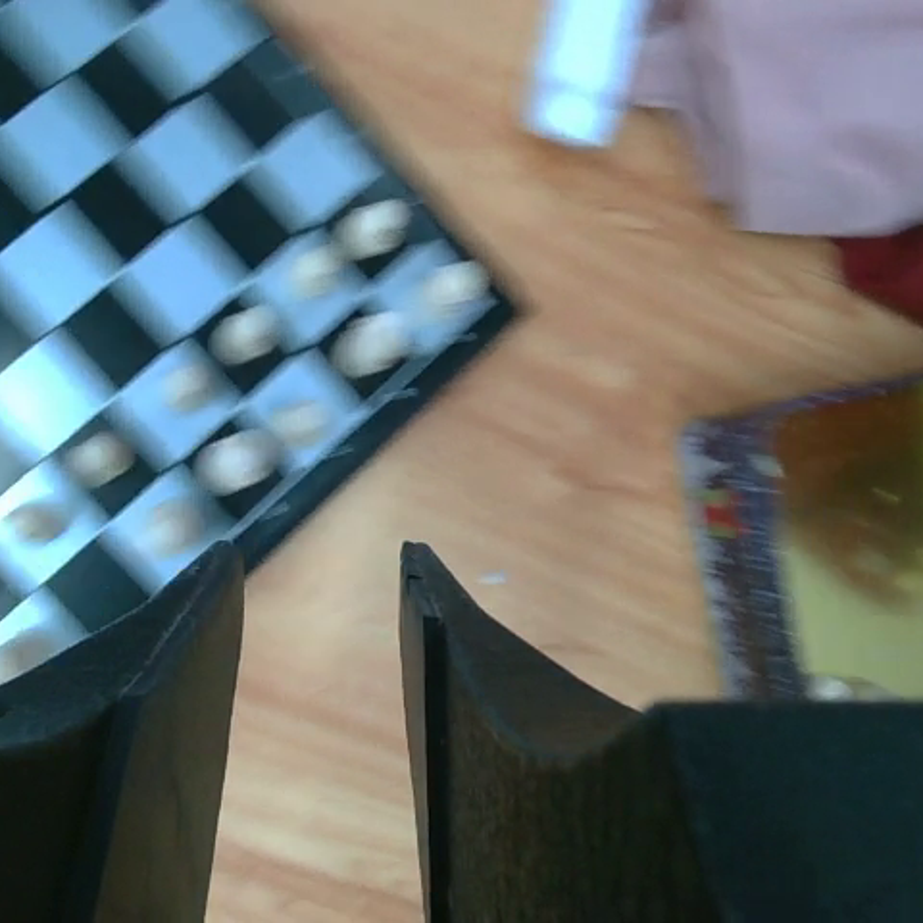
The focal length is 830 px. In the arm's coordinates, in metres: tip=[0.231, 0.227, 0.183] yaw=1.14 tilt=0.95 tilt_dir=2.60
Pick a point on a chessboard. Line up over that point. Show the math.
Chessboard: pixel (18, 297)
Going straight down, the gripper lands at: (271, 542)
Gap right in the picture ≈ -0.088 m
Gap up in the picture ≈ 0.085 m
Picture right, in the arm's axes = (cos(yaw), sin(yaw)) = (cos(1.14), sin(1.14)) = (0.418, 0.909)
Picture up, in the arm's axes = (-sin(yaw), cos(yaw)) = (-0.909, 0.418)
Move = gap right · picture right + gap up · picture up = -0.088 · (0.418, 0.909) + 0.085 · (-0.909, 0.418) = (-0.114, -0.044) m
Goal = tip + move = (0.231, 0.227) + (-0.114, -0.044) = (0.117, 0.183) m
Length of the move = √((-0.114)² + (-0.044)²) = 0.122 m
Lined up before moving (within 0.02 m)? 0.122 ≥ 0.02, so no
